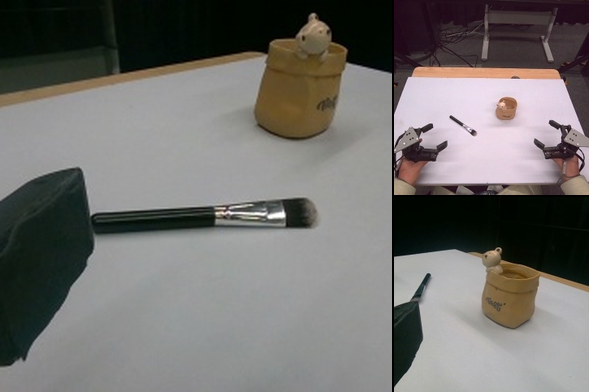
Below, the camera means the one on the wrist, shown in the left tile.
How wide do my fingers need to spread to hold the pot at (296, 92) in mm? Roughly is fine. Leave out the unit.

75

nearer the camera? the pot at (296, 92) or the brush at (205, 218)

brush

